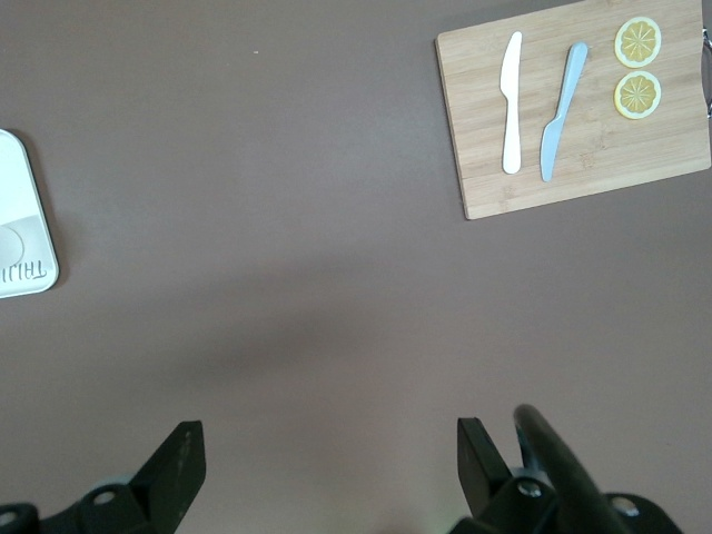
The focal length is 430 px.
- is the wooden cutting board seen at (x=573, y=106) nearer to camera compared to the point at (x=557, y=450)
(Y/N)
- N
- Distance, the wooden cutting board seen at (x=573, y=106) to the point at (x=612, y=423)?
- 0.463 meters
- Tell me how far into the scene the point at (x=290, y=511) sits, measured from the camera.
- 0.656 meters
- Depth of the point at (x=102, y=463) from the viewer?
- 0.640 meters
